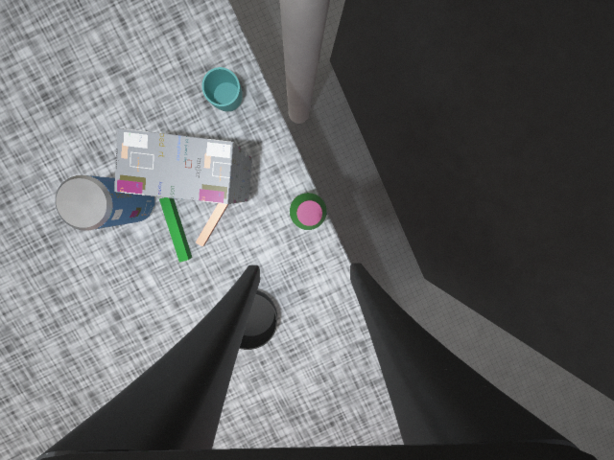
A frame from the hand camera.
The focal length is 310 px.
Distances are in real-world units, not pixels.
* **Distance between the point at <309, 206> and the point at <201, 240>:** 21 cm
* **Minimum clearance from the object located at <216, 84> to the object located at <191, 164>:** 6 cm
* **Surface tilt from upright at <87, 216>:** 90°
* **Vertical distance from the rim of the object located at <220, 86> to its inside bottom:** 4 cm
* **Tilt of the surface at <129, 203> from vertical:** 0°
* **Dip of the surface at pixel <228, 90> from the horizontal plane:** 0°
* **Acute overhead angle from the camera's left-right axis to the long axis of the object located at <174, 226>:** 75°
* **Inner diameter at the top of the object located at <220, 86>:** 5 cm
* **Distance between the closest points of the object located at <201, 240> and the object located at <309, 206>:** 10 cm
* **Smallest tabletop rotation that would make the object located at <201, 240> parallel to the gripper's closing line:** 58°
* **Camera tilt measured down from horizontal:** 83°
